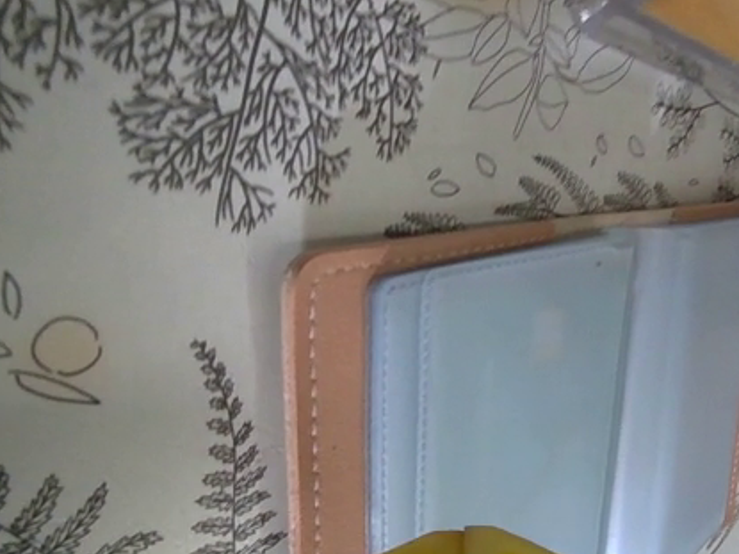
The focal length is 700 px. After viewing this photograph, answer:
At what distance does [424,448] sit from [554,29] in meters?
0.079

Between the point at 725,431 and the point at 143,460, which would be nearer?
the point at 143,460

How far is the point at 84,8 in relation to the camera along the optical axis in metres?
0.081

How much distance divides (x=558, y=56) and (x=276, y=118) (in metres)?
0.060

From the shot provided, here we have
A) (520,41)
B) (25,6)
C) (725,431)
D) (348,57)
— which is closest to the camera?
(25,6)

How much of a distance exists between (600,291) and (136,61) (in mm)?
90

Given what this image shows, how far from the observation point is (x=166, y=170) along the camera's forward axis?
89 mm

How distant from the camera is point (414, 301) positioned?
4.11 inches

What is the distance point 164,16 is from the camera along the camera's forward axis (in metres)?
0.086

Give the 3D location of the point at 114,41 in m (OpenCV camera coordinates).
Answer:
(-0.028, -0.026, 0.083)

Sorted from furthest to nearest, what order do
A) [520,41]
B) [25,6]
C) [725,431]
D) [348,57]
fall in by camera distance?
[725,431], [520,41], [348,57], [25,6]

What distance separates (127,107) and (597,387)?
0.100 meters

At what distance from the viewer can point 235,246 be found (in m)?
0.096

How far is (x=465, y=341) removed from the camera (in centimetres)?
11.3

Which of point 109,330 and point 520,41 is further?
point 520,41

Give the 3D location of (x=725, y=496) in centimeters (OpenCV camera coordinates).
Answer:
(10.7, 6.6, 19.5)

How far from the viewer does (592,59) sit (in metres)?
0.135

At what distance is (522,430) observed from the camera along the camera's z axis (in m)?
0.125

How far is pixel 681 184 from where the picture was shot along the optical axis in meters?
0.164

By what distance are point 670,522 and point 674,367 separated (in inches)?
1.71

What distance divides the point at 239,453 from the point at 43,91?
0.053 metres

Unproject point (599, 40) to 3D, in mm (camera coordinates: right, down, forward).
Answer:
(45, -46, 134)
